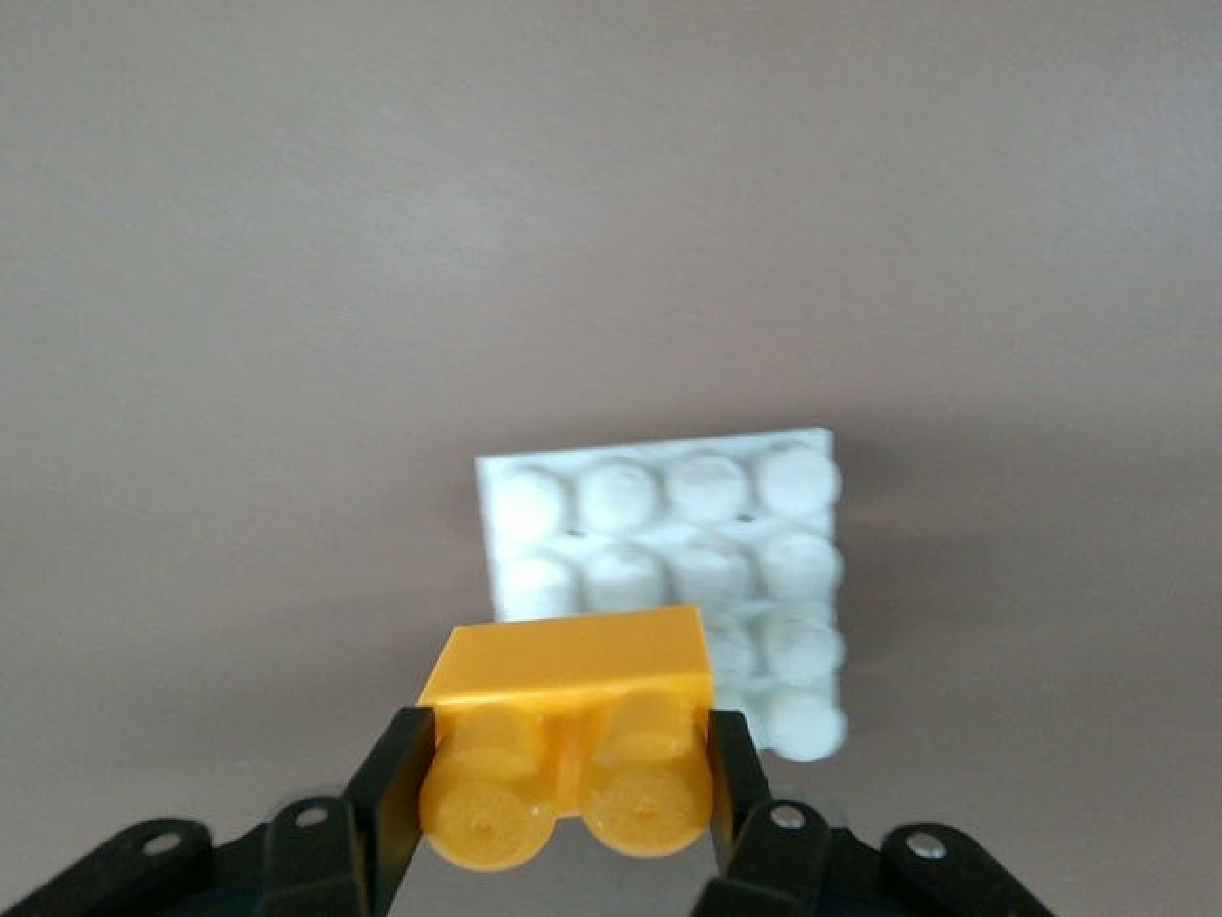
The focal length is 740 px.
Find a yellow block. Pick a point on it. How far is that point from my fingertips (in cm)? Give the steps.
Where the fingertips would meet: at (570, 746), depth ≈ 16.4 cm
Yellow block: at (566, 715), depth ≈ 15.5 cm
Ahead = object depth - fingertip depth = 15.5 - 16.4 = -0.9 cm
Right of the fingertips ≈ 0.0 cm
Down from the fingertips ≈ -1.0 cm
Straight-line distance = √(ahead² + right² + down²) = √((-0.9)² + 0.0² + (-1.0)²) = 1.3 cm
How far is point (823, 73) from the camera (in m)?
0.252
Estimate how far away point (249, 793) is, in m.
0.296
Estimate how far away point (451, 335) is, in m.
0.265
